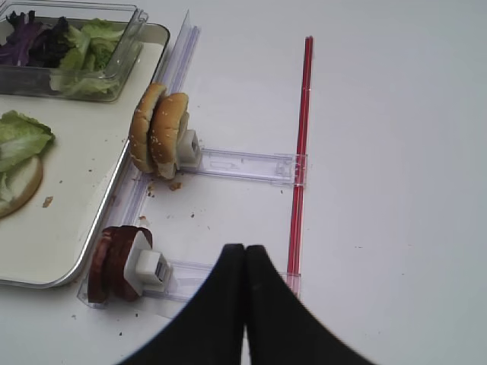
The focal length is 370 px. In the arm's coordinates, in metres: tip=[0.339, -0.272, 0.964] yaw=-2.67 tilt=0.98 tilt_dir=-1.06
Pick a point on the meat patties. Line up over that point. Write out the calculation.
Meat patties: at (114, 262)
Where the gripper would land: (256, 352)
Offset right in the image ≈ -0.103 m
Offset up in the image ≈ 0.053 m
Image right, in the arm's axes = (cos(yaw), sin(yaw)) = (cos(-2.67), sin(-2.67)) = (-0.891, -0.454)
Image up, in the arm's axes = (-sin(yaw), cos(yaw)) = (0.454, -0.891)
Move = offset right · image right + offset up · image up = -0.103 · (-0.891, -0.454) + 0.053 · (0.454, -0.891) = (0.116, 0.000) m
Target = tip + move = (0.339, -0.272) + (0.116, 0.000) = (0.455, -0.272) m
Distance to move = √(0.116² + 0.000²) = 0.116 m
Lined up before the move (within 0.02 m)? 0.116 ≥ 0.02, so no
